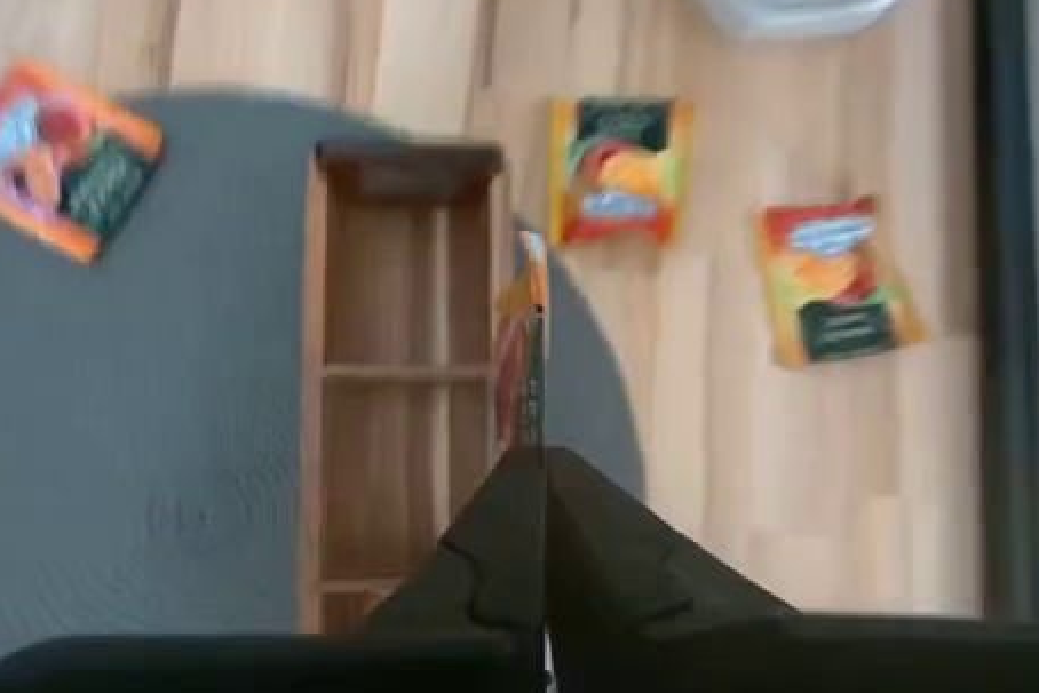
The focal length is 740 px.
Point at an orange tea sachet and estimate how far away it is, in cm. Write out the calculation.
Location: (843, 307)
Opposite edges: (824, 206), (853, 354)
Size in pixels = sqrt((853 - 824)**2 + (354 - 206)**2) = 151 px
Physical size ~ 7.0 cm
Depth = focal length * physical size / size in pixels = 740 * 7.0 / 151 = 34.3 cm
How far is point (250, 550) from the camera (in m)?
0.306
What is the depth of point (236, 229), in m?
0.324
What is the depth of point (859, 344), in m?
0.338
